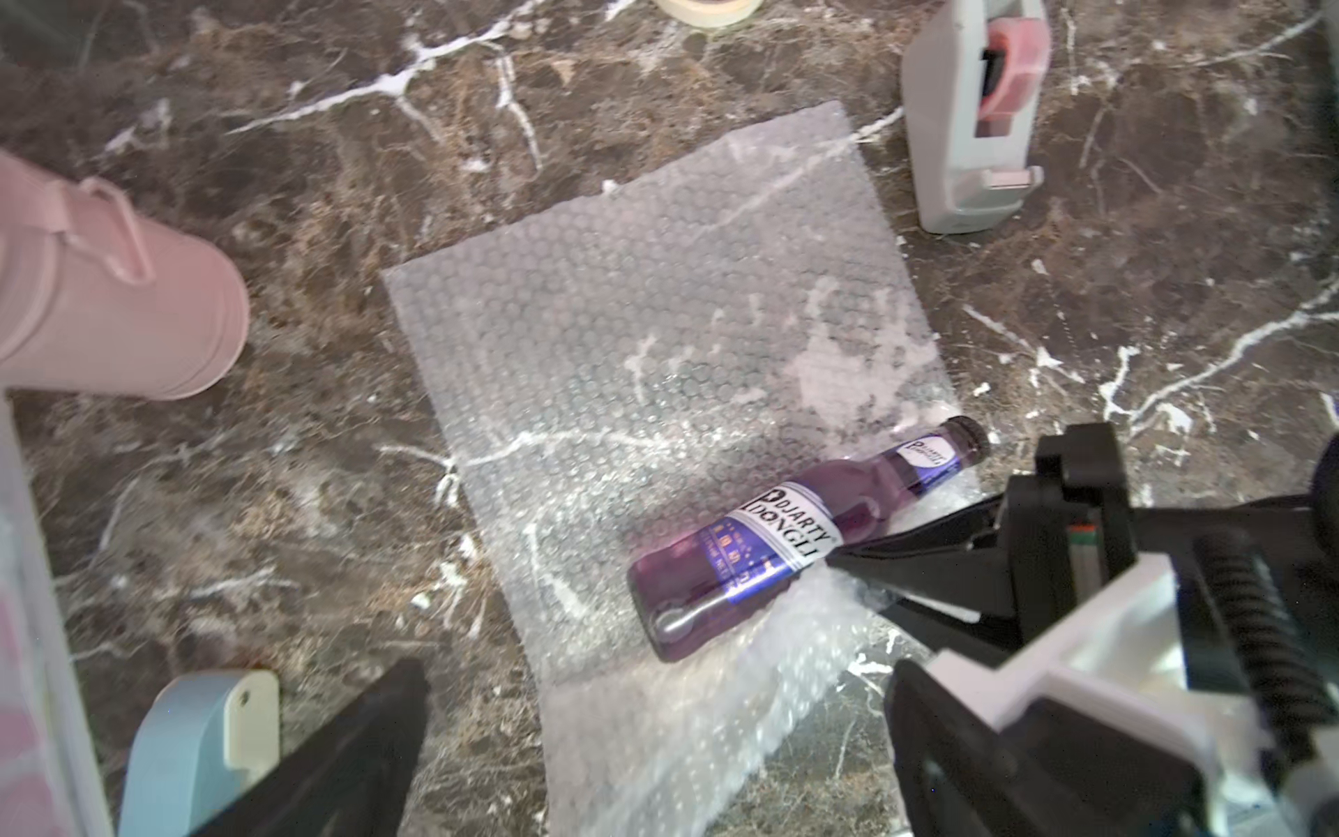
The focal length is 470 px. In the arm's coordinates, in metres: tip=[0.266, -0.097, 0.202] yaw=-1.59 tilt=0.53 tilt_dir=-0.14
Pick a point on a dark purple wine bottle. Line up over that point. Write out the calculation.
Dark purple wine bottle: at (783, 550)
Going straight down, the gripper lands at: (632, 523)
Error right in the image: about 0.074 m
Error up in the image: about -0.006 m
Image right, in the arm's axes = (cos(yaw), sin(yaw)) = (cos(-1.59), sin(-1.59)) = (-0.019, -1.000)
Image up, in the arm's axes = (-sin(yaw), cos(yaw)) = (1.000, -0.019)
Move = error right * image right + error up * image up = 0.074 * (-0.019, -1.000) + (-0.006) * (1.000, -0.019) = (-0.007, -0.074) m
New position = tip + move = (0.266, -0.097) + (-0.007, -0.074) = (0.259, -0.171) m
Distance to move = sqrt((-0.007)^2 + (-0.074)^2) = 0.074 m
Lined up already (within 0.02 m)? 0.074 >= 0.02, so no
